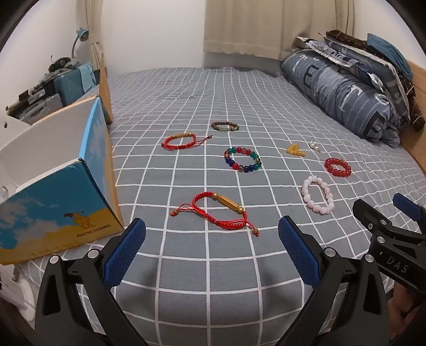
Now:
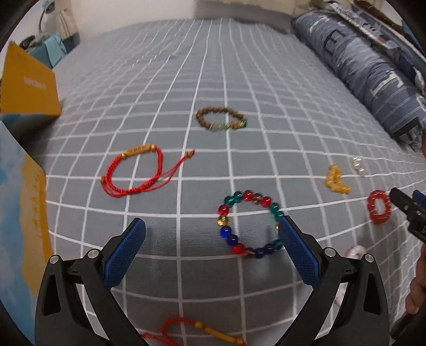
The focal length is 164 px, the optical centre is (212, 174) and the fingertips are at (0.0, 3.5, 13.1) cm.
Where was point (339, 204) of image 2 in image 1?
[296, 159]
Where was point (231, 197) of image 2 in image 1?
[230, 149]
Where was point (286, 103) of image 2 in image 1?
[266, 120]
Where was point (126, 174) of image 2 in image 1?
[176, 143]
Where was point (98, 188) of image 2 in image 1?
[158, 148]
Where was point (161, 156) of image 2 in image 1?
[195, 137]
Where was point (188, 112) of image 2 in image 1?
[206, 124]
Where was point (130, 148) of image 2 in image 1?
[177, 134]
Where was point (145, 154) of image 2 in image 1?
[186, 137]
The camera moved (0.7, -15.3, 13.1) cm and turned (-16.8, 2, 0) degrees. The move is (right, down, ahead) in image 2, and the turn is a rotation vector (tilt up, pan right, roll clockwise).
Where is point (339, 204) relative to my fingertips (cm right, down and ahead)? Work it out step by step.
Match in image 1: (296, 159)
Lens distortion: too large to triangulate
Depth ~ 15.2 cm
Right of the camera ~ 15.5 cm
Down from the camera ~ 3.6 cm
Offset = (right, down, depth) - fingertips = (15.5, 3.6, 15.2) - (0.0, 3.5, 13.1) = (15.5, 0.1, 2.1) cm
Is that point where the fingertips would close? no
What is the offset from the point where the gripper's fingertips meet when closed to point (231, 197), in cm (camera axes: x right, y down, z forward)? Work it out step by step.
Match in image 1: (230, 149)
Lens distortion: small
Without the rotation = (230, 149) rotated by (16.8, -2, 0) degrees = (226, 96)
Disparity in y = 96 - 197 = -101 px
Pixels from centre = 96 - 174 = -78 px
Depth = (focal length * move down - pixels from centre * move ahead) / disparity = (164 * (-15.3) - (-78) * 13.1) / (-101) = (-2509.2 - (-1021.8)) / (-101) = -1487.4 / (-101) = 14.7 cm
Right of the camera = (x - centre x) * depth / focal length = (231 - 212) * 14.7 / 164 = 1.7 cm
Down from the camera = (y - centre y) * depth / focal length = (197 - 174) * 14.7 / 164 = 2.1 cm
Offset = (right, down, depth) - fingertips = (1.7, 2.1, 14.7) - (0.0, 3.5, 13.1) = (1.7, -1.4, 1.6) cm
Is that point where the fingertips would close? no
